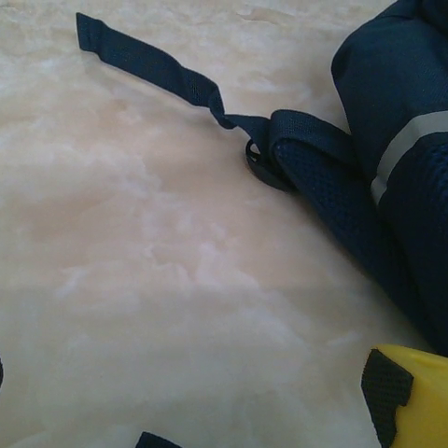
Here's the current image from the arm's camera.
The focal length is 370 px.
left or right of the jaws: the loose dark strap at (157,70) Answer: Left
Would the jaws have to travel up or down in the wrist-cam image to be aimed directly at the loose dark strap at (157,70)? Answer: Up
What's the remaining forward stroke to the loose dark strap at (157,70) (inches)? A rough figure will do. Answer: Roughly 7 in
